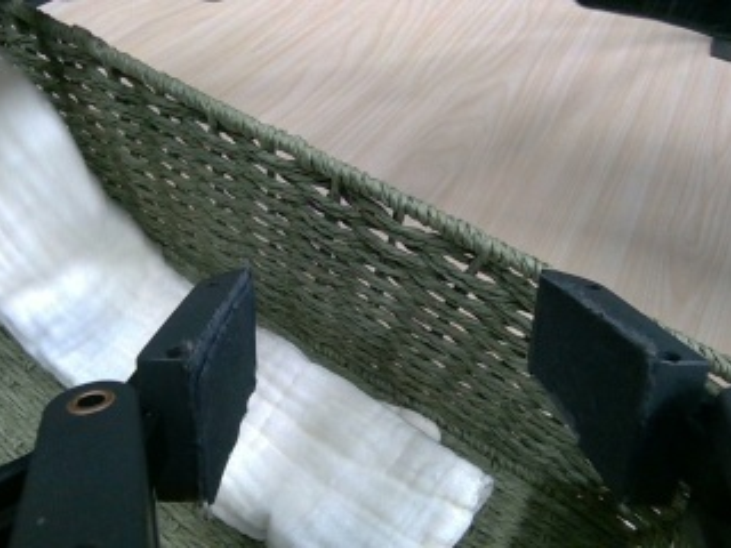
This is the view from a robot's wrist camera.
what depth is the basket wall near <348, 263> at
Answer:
0.186m
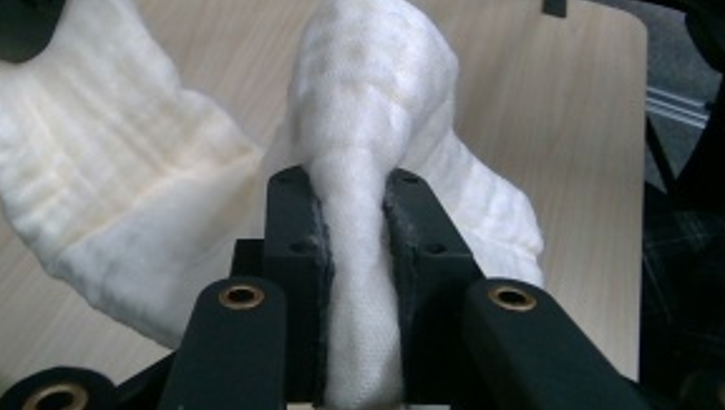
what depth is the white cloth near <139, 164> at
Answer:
0.146m
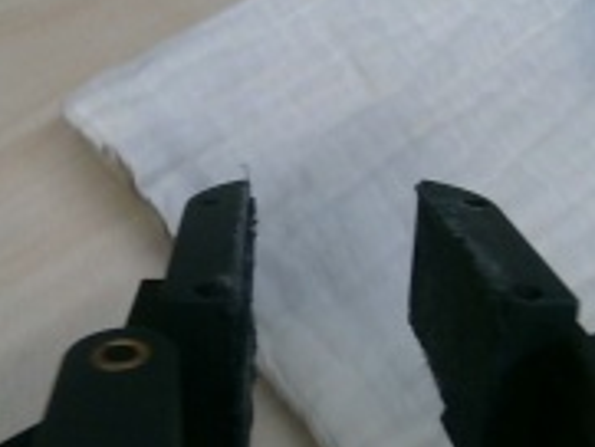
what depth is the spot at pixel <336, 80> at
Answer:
0.200m
